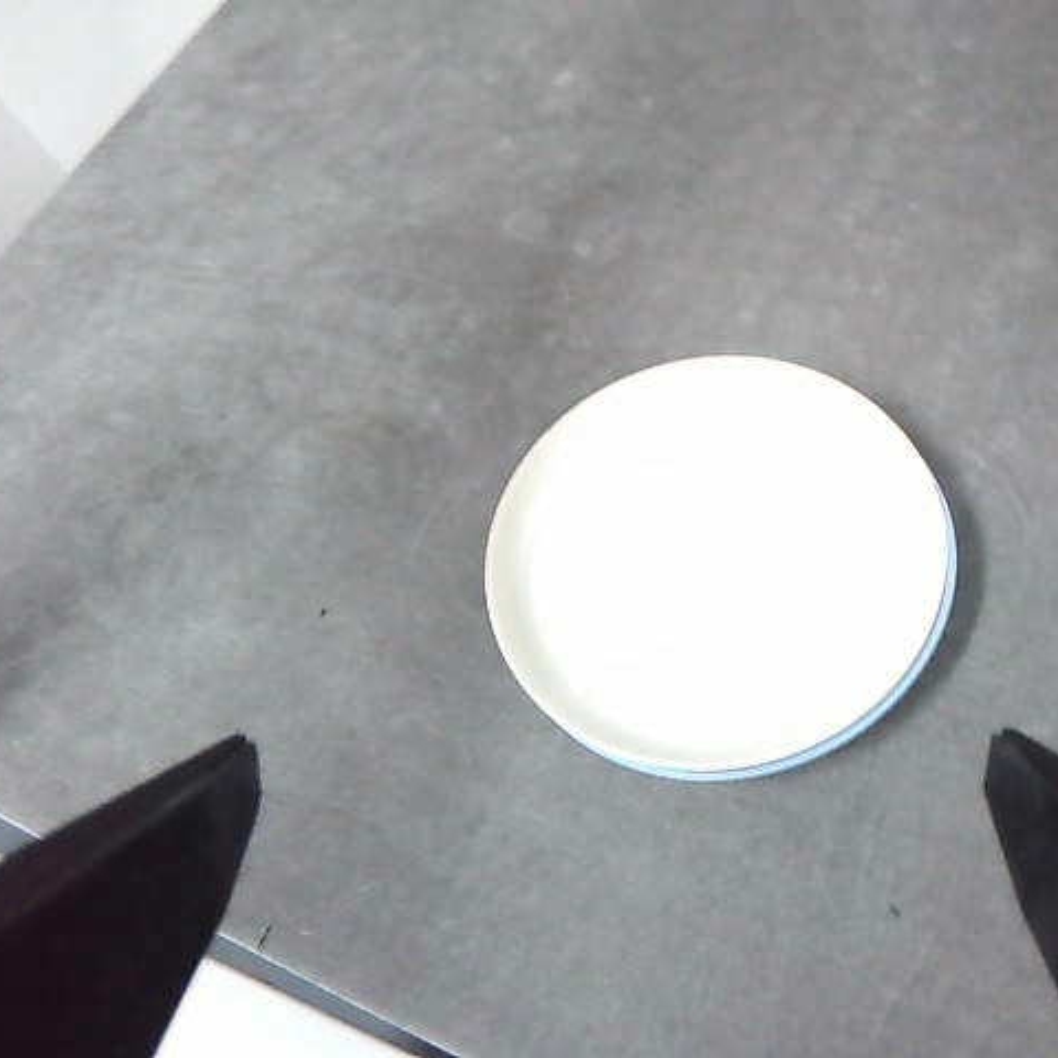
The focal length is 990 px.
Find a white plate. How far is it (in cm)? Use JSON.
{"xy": [724, 545], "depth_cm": 46.9}
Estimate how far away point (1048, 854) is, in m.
0.107
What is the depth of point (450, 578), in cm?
50.7
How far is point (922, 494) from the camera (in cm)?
43.6
